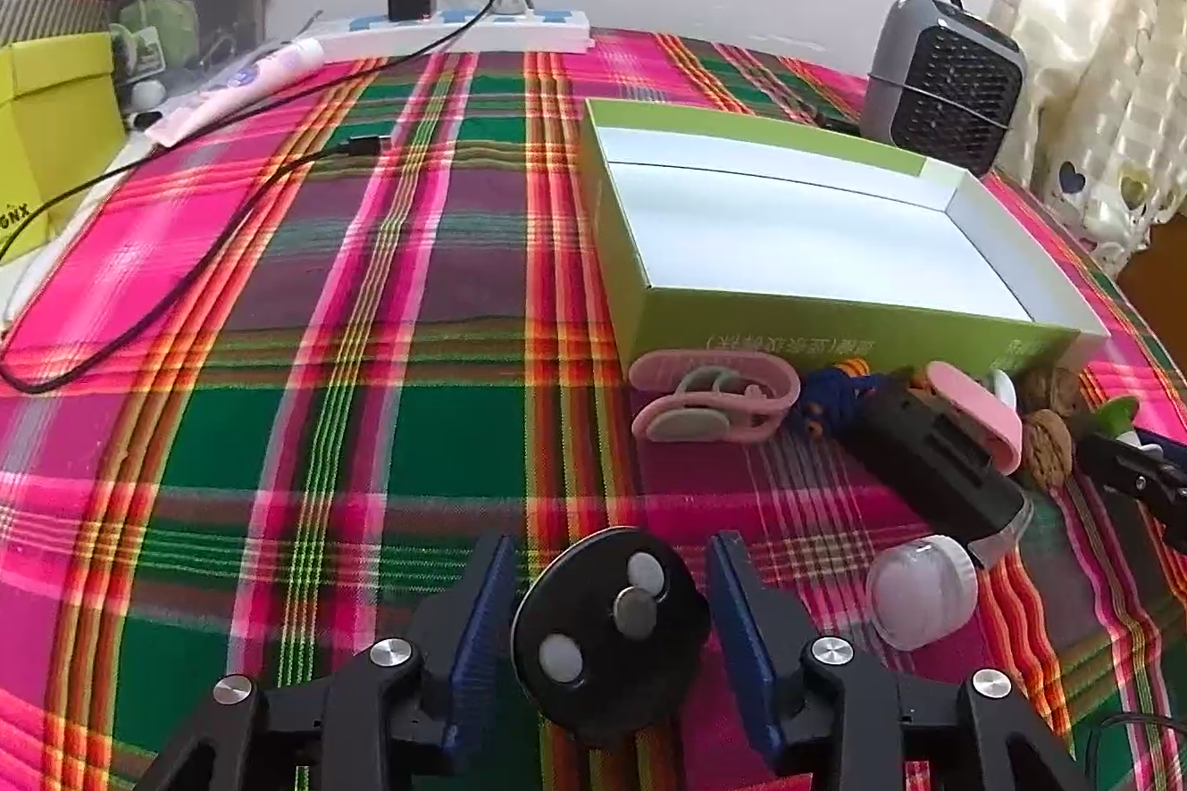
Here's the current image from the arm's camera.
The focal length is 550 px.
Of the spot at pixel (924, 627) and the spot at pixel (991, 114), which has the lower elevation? spot at pixel (924, 627)
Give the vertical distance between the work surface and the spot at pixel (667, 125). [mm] 23
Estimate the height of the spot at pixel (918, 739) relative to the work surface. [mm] 53
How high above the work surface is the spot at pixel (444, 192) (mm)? 0
